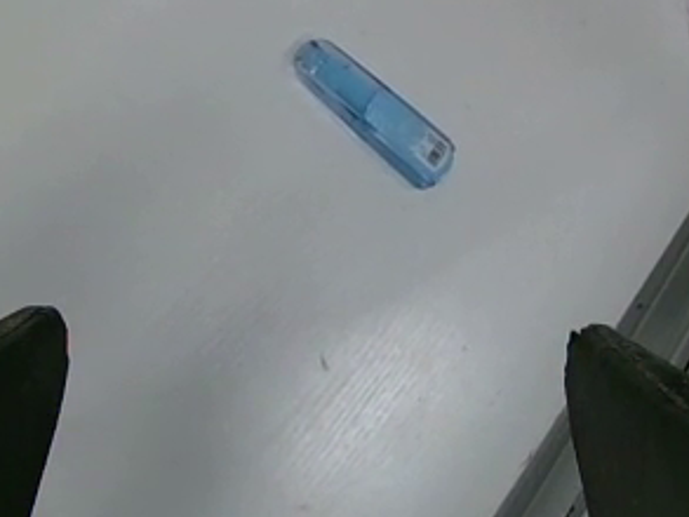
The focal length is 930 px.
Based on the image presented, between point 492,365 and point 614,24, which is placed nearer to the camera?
point 492,365

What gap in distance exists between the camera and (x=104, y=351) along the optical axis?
1.119ft

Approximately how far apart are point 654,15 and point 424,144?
20.1cm

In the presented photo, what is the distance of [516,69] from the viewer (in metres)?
0.462

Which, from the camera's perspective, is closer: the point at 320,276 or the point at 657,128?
the point at 320,276

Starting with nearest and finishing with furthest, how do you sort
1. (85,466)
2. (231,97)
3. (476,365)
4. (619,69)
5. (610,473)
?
(610,473) → (85,466) → (231,97) → (476,365) → (619,69)

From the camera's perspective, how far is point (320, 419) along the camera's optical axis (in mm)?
380

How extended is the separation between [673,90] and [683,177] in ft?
0.167

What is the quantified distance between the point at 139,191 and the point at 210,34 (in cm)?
7.5

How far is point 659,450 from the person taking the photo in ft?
0.341

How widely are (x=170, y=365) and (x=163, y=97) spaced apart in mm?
106

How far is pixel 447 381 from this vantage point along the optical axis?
0.415 metres

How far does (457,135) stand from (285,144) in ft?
0.302

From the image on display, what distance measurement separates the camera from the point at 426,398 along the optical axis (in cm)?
40.8

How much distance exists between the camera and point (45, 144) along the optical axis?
1.119ft

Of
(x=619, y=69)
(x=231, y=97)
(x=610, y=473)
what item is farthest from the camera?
(x=619, y=69)

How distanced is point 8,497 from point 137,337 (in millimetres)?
221

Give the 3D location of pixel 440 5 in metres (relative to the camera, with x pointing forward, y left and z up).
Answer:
(0.445, -0.047, 0.123)

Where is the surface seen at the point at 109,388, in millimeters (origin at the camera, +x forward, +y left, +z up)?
(340, 86, -48)

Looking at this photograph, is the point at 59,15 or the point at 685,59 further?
the point at 685,59

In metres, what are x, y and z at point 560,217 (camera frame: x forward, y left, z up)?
(0.463, -0.109, 0.021)

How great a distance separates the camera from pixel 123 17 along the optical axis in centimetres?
36.3

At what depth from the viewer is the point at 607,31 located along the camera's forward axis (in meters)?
0.500
